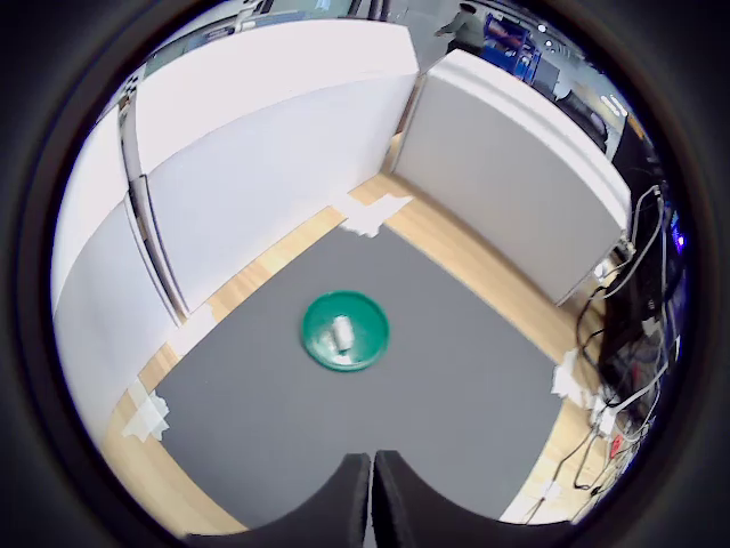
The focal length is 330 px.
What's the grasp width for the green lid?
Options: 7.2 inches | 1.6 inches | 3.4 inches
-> 3.4 inches
